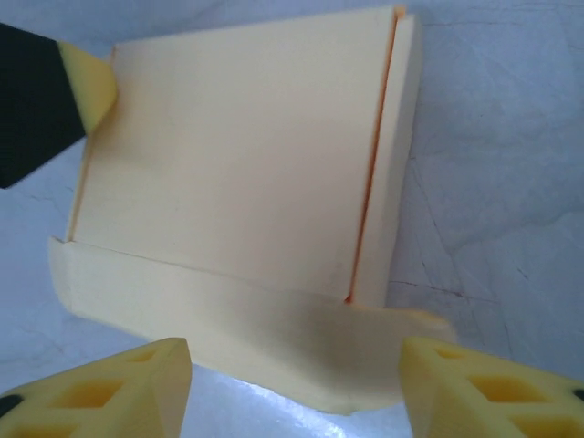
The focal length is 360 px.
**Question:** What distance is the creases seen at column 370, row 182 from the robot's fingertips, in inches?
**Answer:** 2.3 in.

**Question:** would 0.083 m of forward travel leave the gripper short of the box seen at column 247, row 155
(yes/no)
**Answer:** No.

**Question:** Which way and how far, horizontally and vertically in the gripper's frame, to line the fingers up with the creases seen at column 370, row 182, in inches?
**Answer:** Right: 1.0 in; up: 1.3 in.

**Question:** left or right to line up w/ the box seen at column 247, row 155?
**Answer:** Left.

